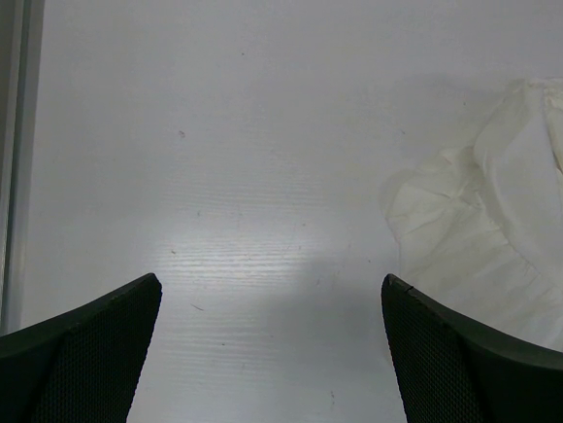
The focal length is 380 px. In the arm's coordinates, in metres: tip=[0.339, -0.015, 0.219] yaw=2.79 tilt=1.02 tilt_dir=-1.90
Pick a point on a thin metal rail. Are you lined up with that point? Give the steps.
Thin metal rail: pixel (12, 165)
Going straight down, the gripper lands at: (287, 286)
Gap right in the picture ≈ -0.288 m
Gap up in the picture ≈ 0.122 m
Picture right, in the arm's axes = (cos(yaw), sin(yaw)) = (cos(2.79), sin(2.79)) = (-0.939, 0.344)
Picture up, in the arm's axes = (-sin(yaw), cos(yaw)) = (-0.344, -0.939)
Move = gap right × picture right + gap up × picture up = -0.288 × (-0.939, 0.344) + 0.122 × (-0.344, -0.939) = (0.228, -0.214) m
Goal = tip + move = (0.339, -0.015) + (0.228, -0.214) = (0.567, -0.229) m
Length of the move = √(0.228² + (-0.214)²) = 0.313 m
Lined up (within 0.02 m)? 0.313 ≥ 0.02, so no
